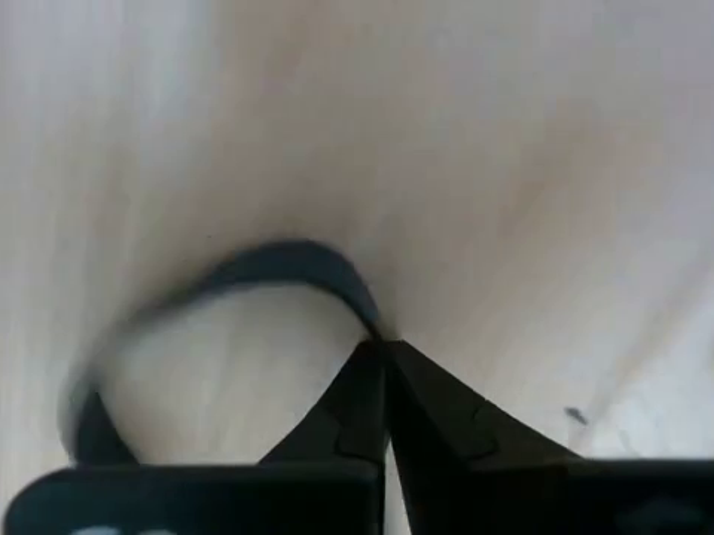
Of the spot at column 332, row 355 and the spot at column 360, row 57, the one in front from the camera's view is the spot at column 360, row 57.
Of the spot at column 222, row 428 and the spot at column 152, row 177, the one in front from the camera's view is the spot at column 152, row 177.
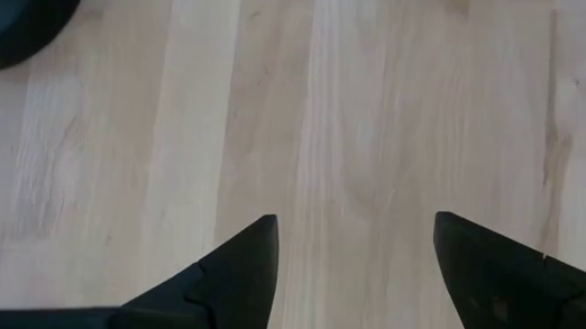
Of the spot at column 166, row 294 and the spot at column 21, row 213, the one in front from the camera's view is the spot at column 166, row 294.
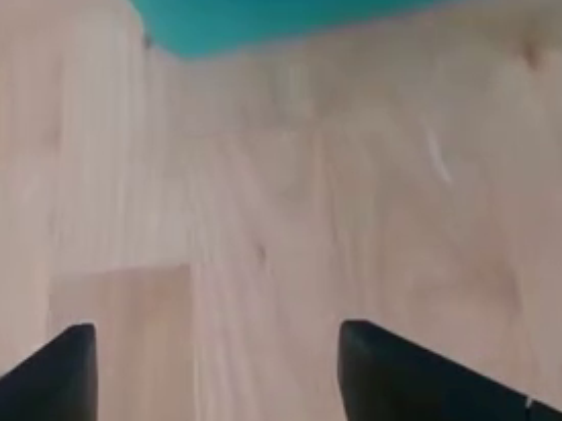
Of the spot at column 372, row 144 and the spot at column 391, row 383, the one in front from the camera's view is the spot at column 391, row 383.
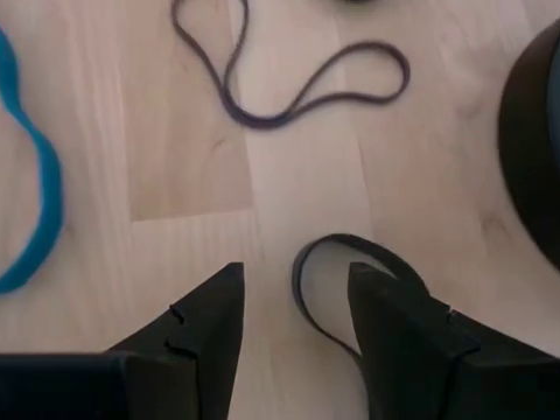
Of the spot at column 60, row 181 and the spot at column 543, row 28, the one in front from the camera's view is the spot at column 60, row 181.
